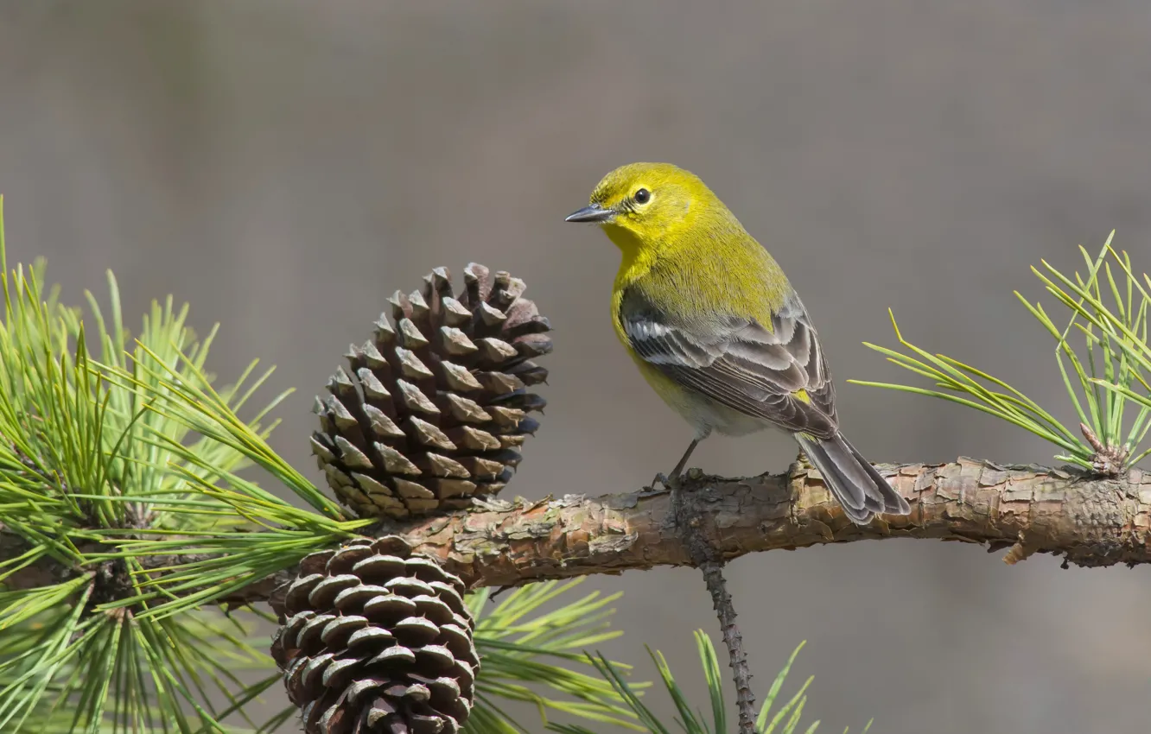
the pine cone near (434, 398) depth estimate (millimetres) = 314
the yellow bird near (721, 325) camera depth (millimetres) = 424
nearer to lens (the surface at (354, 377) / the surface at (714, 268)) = surface at (354, 377)
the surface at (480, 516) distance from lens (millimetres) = 315
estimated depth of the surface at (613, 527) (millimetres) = 313
